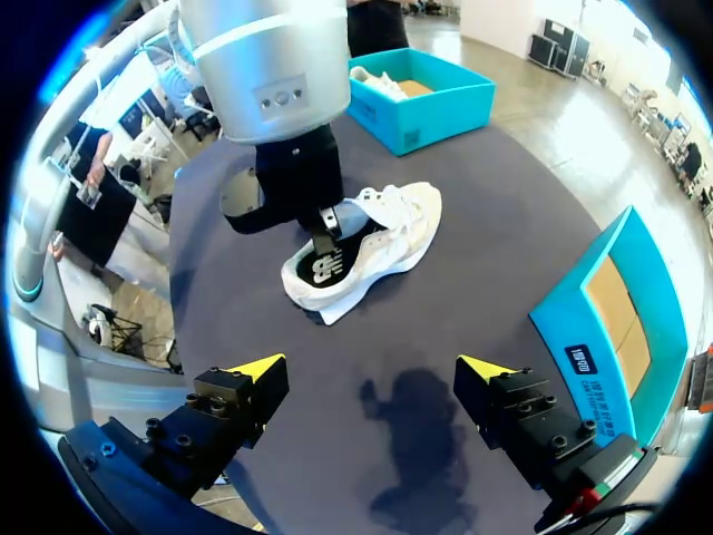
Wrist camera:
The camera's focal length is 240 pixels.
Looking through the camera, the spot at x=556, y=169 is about 1352 mm away.
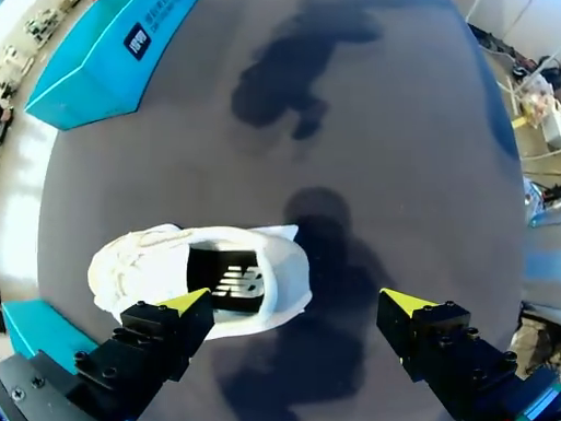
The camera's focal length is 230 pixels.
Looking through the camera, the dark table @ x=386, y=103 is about 257 mm away.
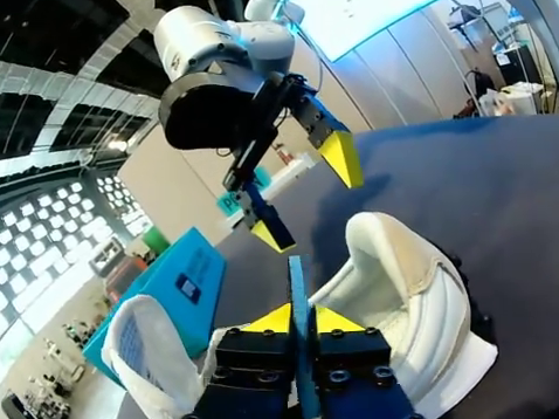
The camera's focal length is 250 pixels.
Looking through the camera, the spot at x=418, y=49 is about 1781 mm away.
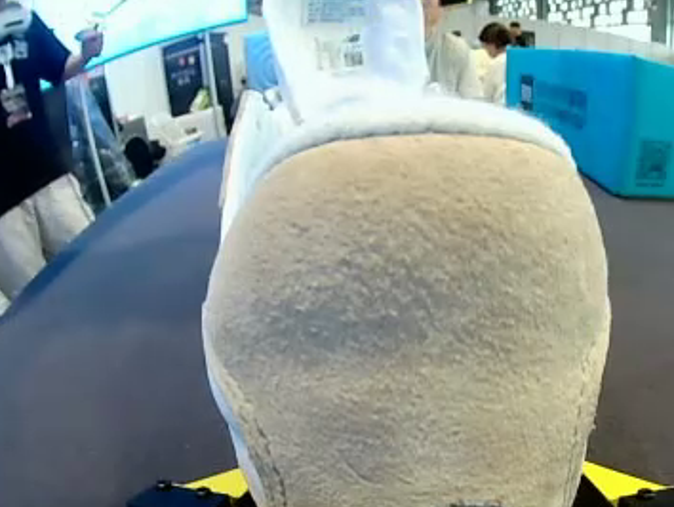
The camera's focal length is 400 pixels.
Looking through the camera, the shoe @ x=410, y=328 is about 52 mm away.
